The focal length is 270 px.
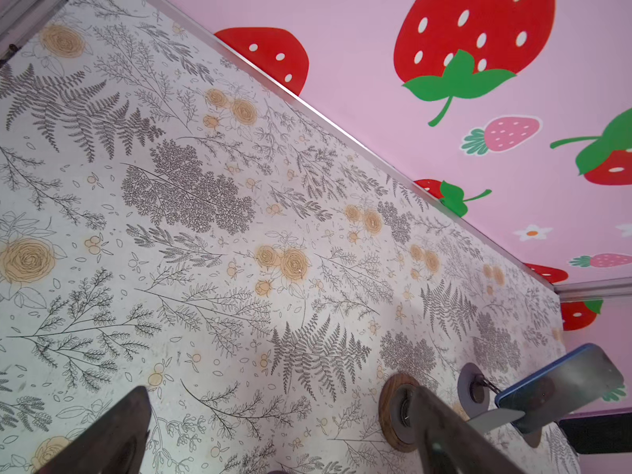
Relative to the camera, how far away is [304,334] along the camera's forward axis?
0.345 metres

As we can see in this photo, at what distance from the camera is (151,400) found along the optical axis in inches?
9.33

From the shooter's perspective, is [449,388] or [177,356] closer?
[177,356]

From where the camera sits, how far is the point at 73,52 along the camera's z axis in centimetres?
28.2

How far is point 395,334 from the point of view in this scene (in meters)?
0.429

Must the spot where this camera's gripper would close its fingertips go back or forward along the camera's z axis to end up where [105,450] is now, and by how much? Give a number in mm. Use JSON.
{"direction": "back", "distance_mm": 32}

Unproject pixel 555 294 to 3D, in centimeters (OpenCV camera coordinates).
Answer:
(60.2, 13.9, 75.6)

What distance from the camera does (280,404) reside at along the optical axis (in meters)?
0.304

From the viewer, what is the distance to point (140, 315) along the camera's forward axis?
250 millimetres

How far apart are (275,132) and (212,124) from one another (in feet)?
0.314

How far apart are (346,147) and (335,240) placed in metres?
0.169

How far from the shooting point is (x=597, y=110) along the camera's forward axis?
1.394 ft

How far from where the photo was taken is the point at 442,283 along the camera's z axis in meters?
0.527

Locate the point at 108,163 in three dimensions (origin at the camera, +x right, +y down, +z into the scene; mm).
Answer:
(-231, -76, 271)

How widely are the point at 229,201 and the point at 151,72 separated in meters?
0.184

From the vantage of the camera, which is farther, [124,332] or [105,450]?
[124,332]

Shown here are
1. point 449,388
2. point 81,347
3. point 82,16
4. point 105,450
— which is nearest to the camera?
point 105,450

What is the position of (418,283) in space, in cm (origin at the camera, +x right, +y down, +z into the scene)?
(17.6, 7.8, 49.0)

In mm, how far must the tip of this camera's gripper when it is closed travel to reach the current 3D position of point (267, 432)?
253

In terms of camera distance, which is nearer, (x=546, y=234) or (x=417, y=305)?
(x=417, y=305)

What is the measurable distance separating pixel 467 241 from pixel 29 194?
0.705 metres

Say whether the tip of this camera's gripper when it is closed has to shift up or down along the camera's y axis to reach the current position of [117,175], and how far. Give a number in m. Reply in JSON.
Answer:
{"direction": "up", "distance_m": 0.119}

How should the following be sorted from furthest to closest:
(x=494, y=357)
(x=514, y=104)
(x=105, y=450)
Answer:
(x=494, y=357)
(x=514, y=104)
(x=105, y=450)

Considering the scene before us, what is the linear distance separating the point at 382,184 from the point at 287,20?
0.927 feet

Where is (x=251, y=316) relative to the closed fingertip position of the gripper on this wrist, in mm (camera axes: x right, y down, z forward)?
(-67, 37, 223)

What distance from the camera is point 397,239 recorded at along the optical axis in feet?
1.611

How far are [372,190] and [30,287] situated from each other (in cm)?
47.1
